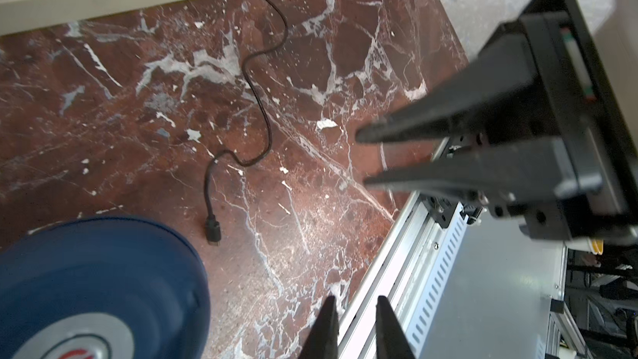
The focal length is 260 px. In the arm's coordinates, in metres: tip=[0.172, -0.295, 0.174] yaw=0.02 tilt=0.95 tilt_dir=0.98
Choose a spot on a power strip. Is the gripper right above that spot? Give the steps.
Power strip: pixel (50, 0)
Going straight down, the gripper lands at: (235, 267)
Offset right in the image ≈ -0.130 m
Offset up in the image ≈ 0.155 m
Image right, in the arm's axes = (cos(yaw), sin(yaw)) = (cos(0.02), sin(0.02)) = (1.000, 0.020)
Image up, in the arm's axes = (-sin(yaw), cos(yaw)) = (-0.020, 1.000)
Move = offset right × image right + offset up × image up = -0.130 × (1.000, 0.020) + 0.155 × (-0.020, 1.000) = (-0.133, 0.152) m
New position = tip + move = (0.172, -0.295) + (-0.133, 0.152) = (0.039, -0.143) m
Distance to move = √((-0.133)² + 0.152²) = 0.202 m
Lined up (within 0.02 m)? 0.202 ≥ 0.02, so no
